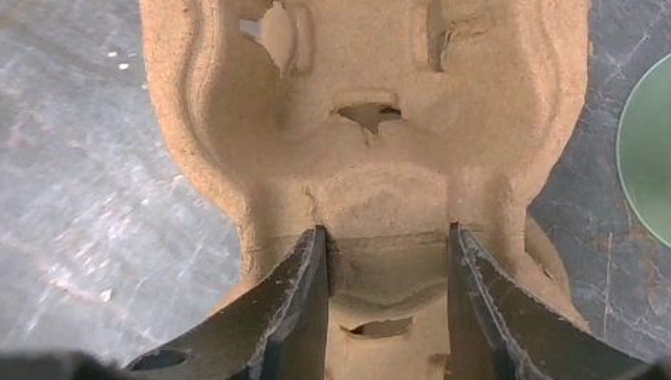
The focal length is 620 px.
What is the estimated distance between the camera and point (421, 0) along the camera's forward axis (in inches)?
6.90

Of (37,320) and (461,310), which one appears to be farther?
(37,320)

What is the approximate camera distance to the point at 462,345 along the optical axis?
0.095 metres

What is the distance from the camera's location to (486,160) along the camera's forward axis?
0.152m

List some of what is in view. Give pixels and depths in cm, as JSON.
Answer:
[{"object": "top cardboard cup carrier", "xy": [364, 41], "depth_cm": 17.8}]

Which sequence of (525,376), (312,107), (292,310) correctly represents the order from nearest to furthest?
1. (525,376)
2. (292,310)
3. (312,107)

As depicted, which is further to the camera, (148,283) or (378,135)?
(148,283)

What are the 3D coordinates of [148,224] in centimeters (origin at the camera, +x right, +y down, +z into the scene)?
(-8.4, 1.5, 29.0)

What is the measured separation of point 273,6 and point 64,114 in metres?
0.161

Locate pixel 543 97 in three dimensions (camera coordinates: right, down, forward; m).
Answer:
(0.051, -0.023, 0.146)

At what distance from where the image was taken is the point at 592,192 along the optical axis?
0.280m

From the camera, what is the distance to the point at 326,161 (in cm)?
15.8

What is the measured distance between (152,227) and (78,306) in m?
0.049

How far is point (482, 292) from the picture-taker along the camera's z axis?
0.101m

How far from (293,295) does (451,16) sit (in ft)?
0.340

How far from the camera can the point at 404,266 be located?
15.0 centimetres

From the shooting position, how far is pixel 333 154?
160 mm

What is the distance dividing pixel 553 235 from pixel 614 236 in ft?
0.097
